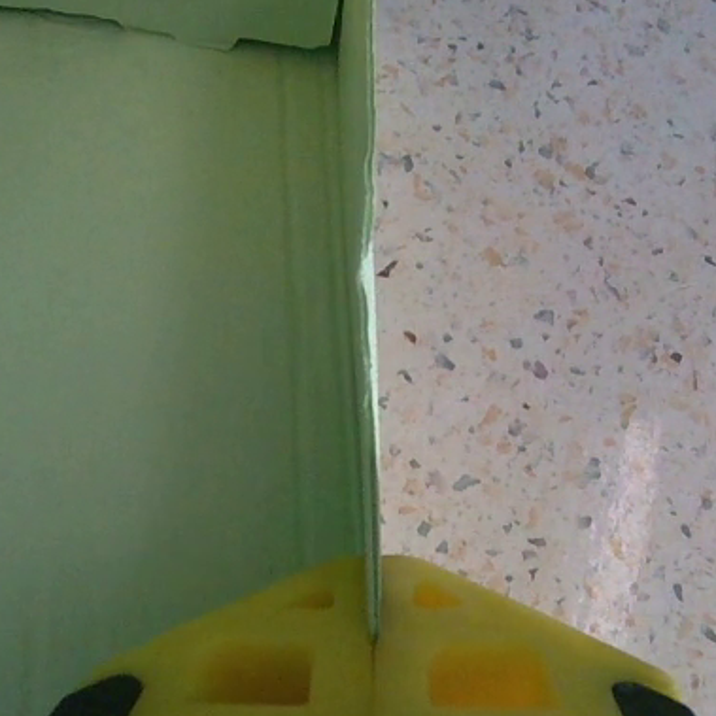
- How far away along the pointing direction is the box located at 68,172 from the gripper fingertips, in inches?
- 1.8 inches more.
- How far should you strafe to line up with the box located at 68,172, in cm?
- Best guess: 4.8 centimetres to the left.
